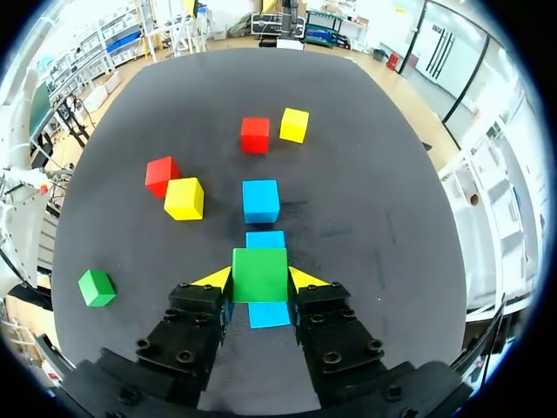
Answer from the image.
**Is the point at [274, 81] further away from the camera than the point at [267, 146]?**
yes

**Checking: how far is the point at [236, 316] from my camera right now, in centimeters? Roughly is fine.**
14 centimeters

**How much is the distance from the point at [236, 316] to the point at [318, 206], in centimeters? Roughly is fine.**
14 centimeters

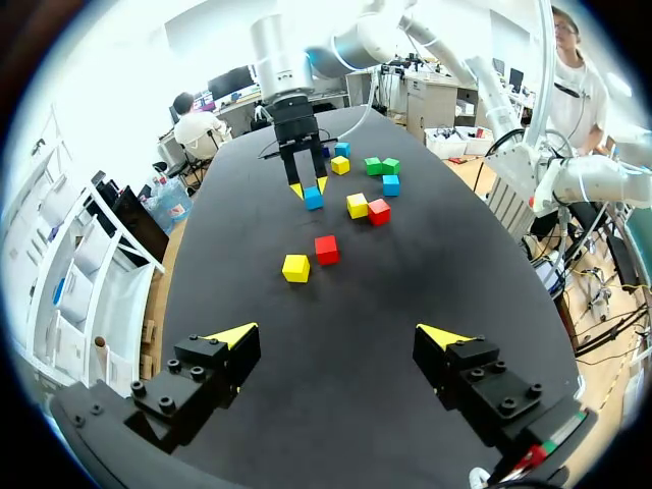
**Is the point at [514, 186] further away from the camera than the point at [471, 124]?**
no

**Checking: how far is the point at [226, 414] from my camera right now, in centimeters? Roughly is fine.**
20 centimeters

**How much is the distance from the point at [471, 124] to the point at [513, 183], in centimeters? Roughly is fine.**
212 centimeters

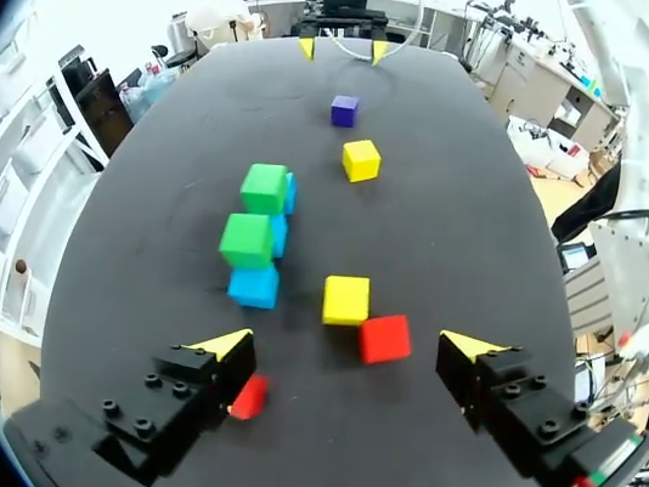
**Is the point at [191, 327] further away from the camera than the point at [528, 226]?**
no

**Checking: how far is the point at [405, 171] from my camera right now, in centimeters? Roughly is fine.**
28 centimeters

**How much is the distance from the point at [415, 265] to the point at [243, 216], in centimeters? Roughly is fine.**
15 centimeters

